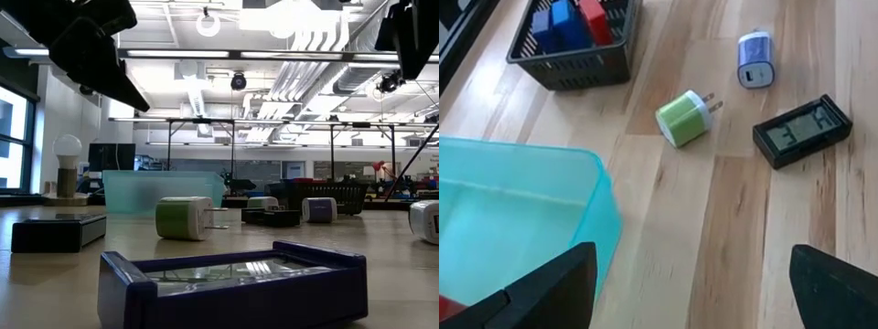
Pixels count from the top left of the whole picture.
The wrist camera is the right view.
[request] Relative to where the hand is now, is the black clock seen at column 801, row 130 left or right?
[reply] Easy: right.
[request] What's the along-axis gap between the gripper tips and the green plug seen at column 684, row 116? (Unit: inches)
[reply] Looks like 7.8 in.
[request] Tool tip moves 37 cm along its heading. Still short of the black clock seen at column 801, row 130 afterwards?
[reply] nope
